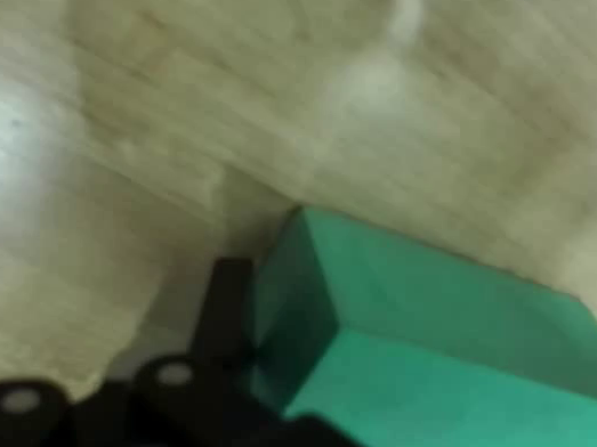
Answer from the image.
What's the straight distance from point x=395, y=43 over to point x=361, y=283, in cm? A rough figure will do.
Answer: approx. 4cm
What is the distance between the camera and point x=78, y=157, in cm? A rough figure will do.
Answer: approx. 15cm
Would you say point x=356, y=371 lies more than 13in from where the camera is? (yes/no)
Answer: no
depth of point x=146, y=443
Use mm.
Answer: approx. 110mm
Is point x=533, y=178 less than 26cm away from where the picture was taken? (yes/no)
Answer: yes
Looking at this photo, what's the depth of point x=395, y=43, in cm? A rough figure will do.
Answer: approx. 15cm
